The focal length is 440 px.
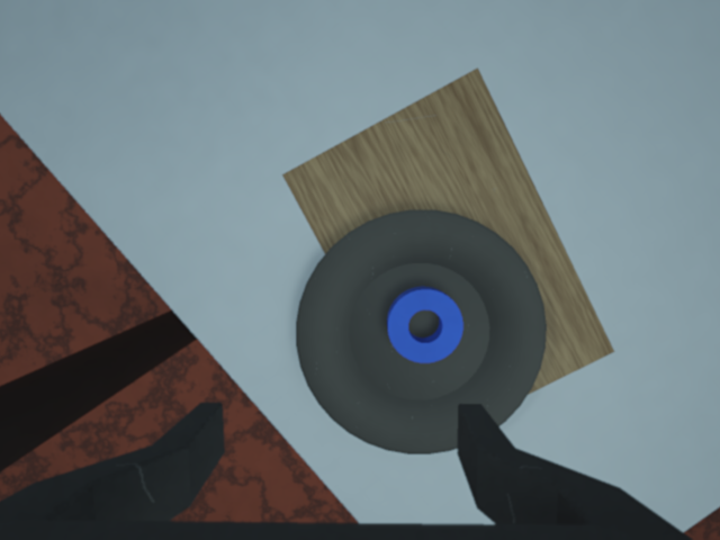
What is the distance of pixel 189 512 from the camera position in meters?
1.21

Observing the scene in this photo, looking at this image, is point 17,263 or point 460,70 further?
point 17,263

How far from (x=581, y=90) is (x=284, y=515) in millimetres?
1237

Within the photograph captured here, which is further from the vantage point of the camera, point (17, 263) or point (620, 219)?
point (17, 263)

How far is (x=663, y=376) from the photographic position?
42.8 cm

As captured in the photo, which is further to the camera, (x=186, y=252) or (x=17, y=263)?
(x=17, y=263)

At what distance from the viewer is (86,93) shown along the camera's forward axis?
41.2 cm

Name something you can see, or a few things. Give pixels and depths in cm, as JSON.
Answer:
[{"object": "plate", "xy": [367, 356], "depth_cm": 42.9}]

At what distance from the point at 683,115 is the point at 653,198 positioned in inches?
3.13

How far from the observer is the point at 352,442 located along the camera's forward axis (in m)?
0.44

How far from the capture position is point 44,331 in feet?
3.82

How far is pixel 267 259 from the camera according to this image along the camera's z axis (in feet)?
1.39

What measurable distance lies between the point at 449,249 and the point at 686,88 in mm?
263

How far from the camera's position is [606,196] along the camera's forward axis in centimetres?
41.1

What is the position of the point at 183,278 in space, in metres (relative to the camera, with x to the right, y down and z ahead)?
(-0.171, 0.008, 0.429)

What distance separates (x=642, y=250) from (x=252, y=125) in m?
0.39

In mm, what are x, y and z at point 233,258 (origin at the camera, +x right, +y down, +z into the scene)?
(-122, -11, 425)

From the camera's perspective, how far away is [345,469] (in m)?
0.45
